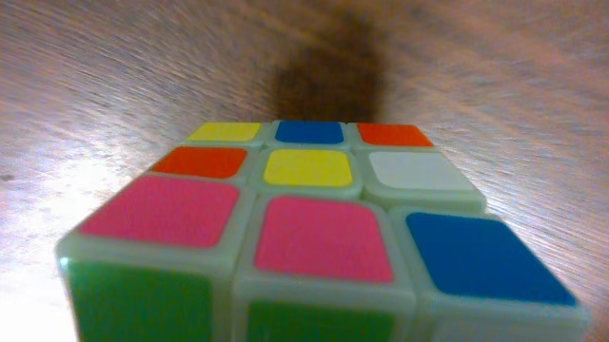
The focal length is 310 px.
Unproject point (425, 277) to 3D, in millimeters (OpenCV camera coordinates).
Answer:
(17, 15, 43)

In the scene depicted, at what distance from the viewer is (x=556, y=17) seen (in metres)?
0.077

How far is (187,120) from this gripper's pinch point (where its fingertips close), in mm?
63

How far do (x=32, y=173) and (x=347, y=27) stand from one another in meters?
0.126

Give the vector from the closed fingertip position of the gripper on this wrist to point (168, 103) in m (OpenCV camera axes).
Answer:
(-0.042, -0.055, 0.002)

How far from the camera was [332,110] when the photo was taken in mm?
93

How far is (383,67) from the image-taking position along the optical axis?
3.39 inches

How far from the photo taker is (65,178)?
115 mm

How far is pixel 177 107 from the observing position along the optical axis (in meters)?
0.098

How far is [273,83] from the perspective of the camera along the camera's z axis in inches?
3.58

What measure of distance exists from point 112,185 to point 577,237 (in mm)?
168

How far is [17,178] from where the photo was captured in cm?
11.7

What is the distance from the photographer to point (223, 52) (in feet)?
0.290

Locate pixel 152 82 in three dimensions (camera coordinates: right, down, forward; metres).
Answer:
(-0.047, -0.028, 0.095)

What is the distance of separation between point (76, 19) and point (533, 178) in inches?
5.75

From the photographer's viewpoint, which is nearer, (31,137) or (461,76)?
(461,76)

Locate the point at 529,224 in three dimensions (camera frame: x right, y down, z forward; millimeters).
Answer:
(78, 18, 106)

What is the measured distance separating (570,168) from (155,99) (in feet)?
0.432

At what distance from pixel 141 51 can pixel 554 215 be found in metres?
0.142

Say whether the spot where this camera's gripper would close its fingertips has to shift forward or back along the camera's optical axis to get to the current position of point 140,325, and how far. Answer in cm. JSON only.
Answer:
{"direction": "back", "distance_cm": 5.0}

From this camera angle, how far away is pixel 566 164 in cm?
9.5

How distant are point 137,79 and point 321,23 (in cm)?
5.8

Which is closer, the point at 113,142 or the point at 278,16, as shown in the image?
the point at 278,16

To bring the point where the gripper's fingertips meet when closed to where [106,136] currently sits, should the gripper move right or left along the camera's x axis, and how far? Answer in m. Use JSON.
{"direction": "left", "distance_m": 0.067}

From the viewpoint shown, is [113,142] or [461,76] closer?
[461,76]
